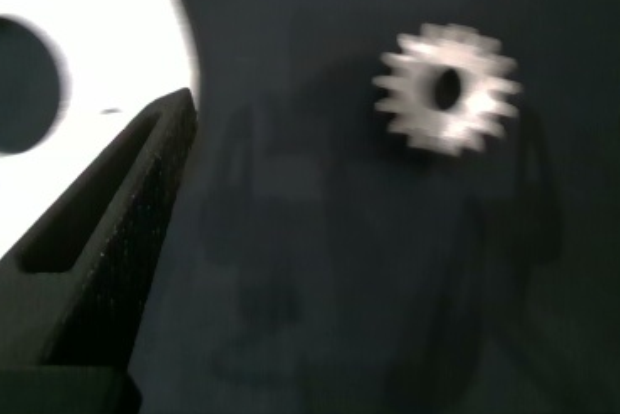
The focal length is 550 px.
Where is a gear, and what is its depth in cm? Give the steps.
Pixel: (447, 51)
Edges: (377, 79), (505, 97)
Size in pixels = √((505 - 377)² + (97 - 79)²) = 129 px
True size ≈ 4.3 cm
Depth = focal length × true size / size in pixels = 550 × 4.3 / 129 = 18.3 cm
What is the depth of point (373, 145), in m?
0.201
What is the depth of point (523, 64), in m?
0.198
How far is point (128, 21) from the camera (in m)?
0.192
